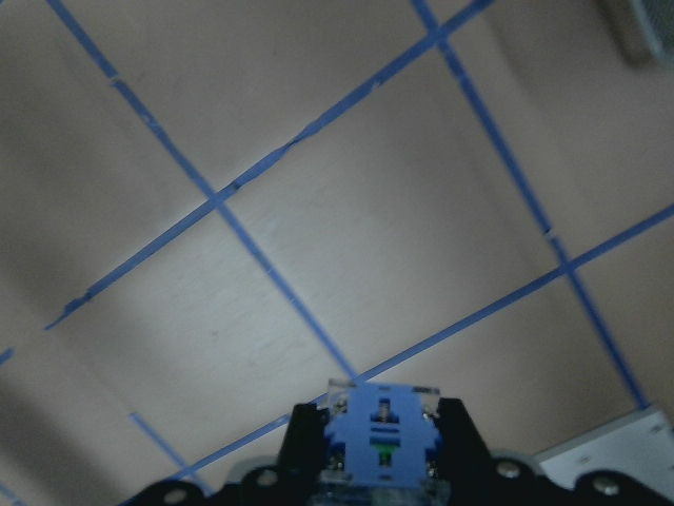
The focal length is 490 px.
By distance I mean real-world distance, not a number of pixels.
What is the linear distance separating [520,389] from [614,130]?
0.274 meters

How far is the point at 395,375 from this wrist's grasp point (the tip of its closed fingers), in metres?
0.376

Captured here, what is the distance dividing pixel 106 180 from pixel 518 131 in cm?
37.6

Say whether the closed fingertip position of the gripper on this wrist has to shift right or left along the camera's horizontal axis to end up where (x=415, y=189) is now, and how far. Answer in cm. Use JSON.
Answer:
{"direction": "right", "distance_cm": 5.7}

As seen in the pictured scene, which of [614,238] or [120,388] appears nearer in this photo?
[614,238]

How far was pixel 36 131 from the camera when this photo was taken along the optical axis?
447 millimetres

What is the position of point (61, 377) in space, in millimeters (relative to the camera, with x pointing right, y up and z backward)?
(-317, -142, -558)

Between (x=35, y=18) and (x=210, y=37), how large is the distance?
0.150m

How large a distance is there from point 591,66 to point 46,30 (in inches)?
17.84

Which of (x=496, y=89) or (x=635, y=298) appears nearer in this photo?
(x=496, y=89)

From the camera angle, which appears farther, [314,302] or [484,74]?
[314,302]

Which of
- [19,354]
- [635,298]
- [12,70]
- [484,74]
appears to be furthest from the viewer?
[19,354]

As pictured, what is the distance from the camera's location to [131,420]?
57.5 centimetres

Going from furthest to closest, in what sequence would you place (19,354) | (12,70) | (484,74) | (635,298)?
(19,354), (635,298), (12,70), (484,74)

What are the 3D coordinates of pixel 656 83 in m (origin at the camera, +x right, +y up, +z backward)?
(0.257, 0.137, -0.395)

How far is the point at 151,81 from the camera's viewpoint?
42.3 centimetres

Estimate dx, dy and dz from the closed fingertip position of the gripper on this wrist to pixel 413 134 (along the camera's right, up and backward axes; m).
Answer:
(0.053, 0.160, -0.265)

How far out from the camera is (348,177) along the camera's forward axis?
444 millimetres

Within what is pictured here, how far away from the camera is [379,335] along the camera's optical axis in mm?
507

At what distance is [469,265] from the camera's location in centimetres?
46.9

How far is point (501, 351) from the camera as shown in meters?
0.504

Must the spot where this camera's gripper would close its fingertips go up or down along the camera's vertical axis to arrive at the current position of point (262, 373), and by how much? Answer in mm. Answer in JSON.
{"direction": "down", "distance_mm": 74}

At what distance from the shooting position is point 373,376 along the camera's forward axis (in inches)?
20.78

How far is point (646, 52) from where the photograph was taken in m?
0.386

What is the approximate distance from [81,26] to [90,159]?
114 millimetres

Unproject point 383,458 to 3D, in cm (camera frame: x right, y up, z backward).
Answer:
(1.2, -5.3, -12.7)

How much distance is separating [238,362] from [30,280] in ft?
0.763
